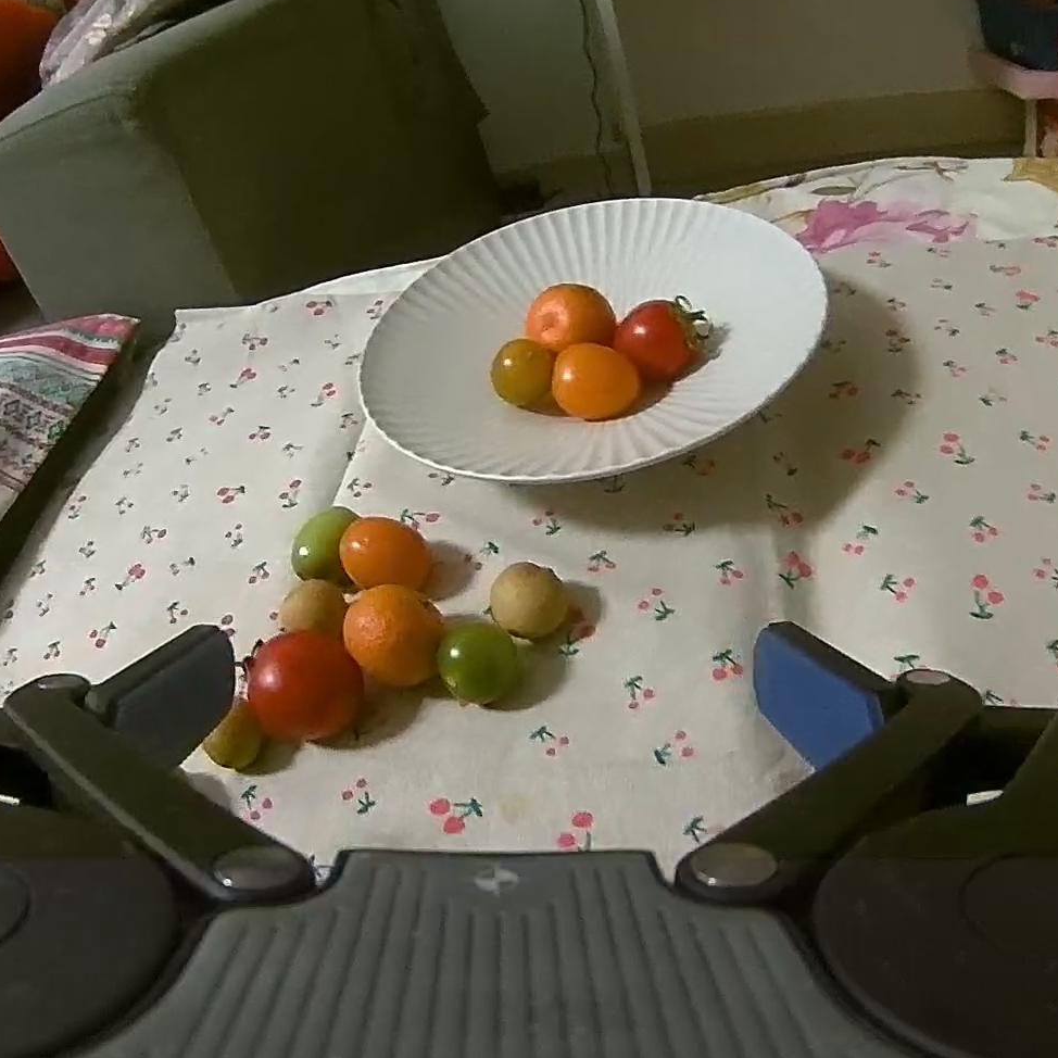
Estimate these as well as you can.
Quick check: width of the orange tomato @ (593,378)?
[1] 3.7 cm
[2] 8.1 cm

1

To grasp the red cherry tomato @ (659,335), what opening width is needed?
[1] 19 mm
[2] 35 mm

2

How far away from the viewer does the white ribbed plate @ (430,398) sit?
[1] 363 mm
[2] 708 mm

1

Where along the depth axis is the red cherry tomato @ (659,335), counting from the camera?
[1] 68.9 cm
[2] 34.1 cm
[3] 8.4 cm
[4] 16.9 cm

2

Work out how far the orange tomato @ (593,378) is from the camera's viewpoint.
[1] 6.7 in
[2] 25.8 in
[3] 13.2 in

3

